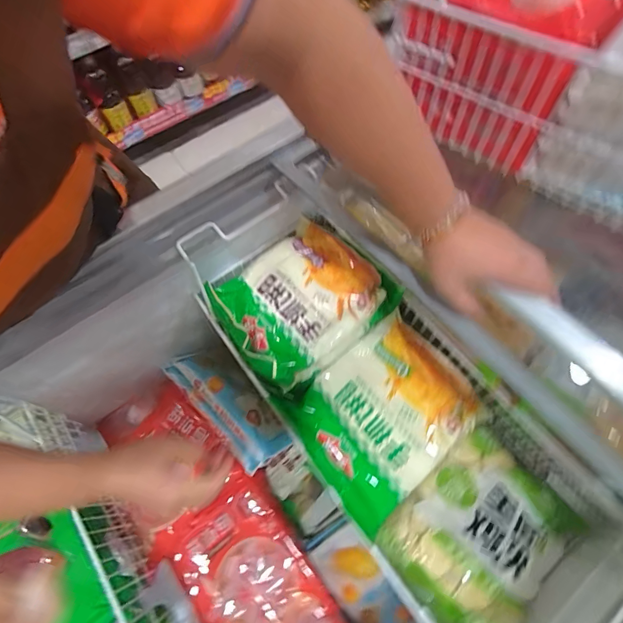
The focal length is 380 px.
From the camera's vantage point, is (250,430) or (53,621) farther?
(250,430)

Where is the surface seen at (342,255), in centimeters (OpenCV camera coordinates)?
(5.1, -9.5, 63.1)

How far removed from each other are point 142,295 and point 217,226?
0.15 m

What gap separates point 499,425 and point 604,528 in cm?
16.6

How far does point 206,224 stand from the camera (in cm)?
54.5

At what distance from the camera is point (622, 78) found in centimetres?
35.7

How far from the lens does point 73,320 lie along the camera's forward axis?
0.51 metres

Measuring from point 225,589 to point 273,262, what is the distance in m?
0.57

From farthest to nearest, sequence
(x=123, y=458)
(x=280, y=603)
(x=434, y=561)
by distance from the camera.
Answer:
(x=280, y=603) > (x=434, y=561) > (x=123, y=458)

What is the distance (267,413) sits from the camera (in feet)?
2.41

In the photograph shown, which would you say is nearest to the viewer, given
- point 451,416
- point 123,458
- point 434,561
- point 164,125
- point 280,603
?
point 123,458

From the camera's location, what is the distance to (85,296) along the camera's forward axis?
0.50 meters

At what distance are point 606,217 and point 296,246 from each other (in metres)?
0.42

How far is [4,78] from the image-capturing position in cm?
17.5

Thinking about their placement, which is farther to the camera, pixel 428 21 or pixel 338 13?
pixel 428 21

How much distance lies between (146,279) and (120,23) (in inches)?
14.72

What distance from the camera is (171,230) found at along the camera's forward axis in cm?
52.6

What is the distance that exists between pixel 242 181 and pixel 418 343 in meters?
0.38

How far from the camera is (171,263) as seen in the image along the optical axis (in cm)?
53.9

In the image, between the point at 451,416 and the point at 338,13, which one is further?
the point at 451,416

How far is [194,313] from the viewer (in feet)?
2.30

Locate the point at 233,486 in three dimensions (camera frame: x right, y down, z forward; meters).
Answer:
(-0.152, 0.338, 0.732)

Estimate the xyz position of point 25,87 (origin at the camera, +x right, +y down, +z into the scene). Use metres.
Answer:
(-0.144, -0.113, 0.183)
